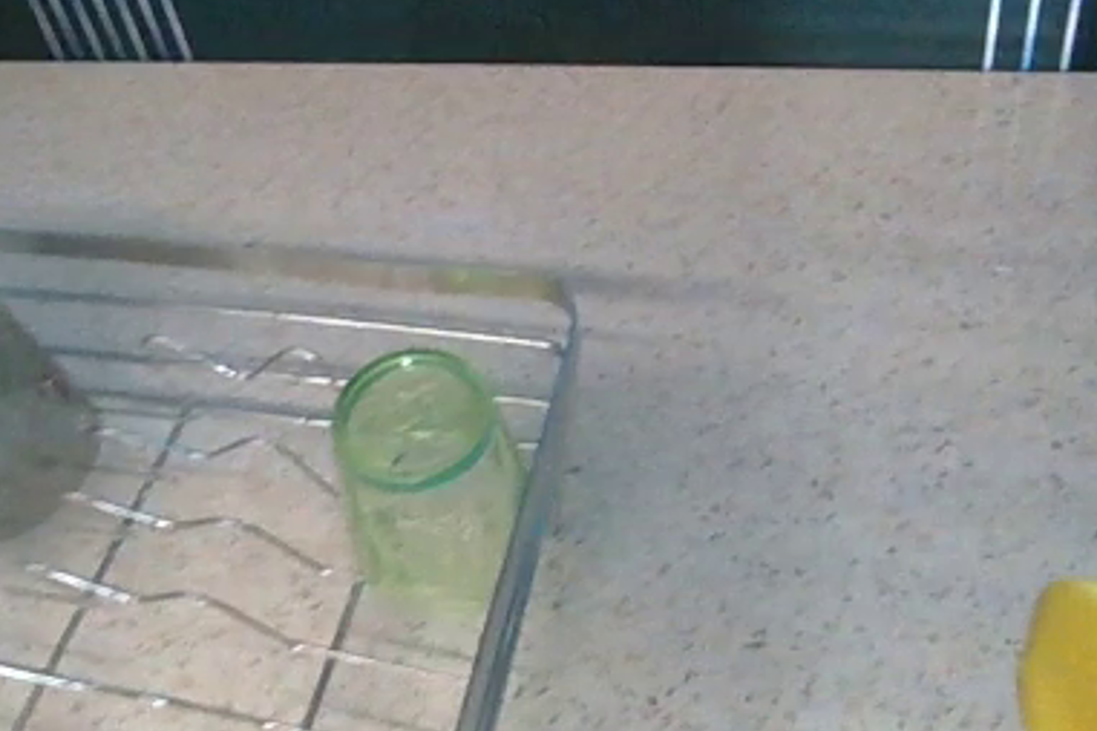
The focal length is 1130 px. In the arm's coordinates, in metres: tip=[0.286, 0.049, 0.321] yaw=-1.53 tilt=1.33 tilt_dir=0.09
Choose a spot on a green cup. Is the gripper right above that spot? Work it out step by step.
Green cup: at (424, 467)
Where the gripper would land: below the image
Gap right in the image ~ -0.050 m
Gap up in the image ~ 0.177 m
Image right, in the arm's axes = (cos(yaw), sin(yaw)) = (cos(-1.53), sin(-1.53)) = (0.041, -0.999)
Image up, in the arm's axes = (-sin(yaw), cos(yaw)) = (0.999, 0.041)
Move = gap right * image right + gap up * image up = -0.050 * (0.041, -0.999) + 0.177 * (0.999, 0.041) = (0.175, 0.057) m
New position = tip + move = (0.286, 0.049) + (0.175, 0.057) = (0.461, 0.106) m
Length of the move = sqrt(0.175**2 + 0.057**2) = 0.184 m
Lined up (within 0.02 m)? 0.184 >= 0.02, so no
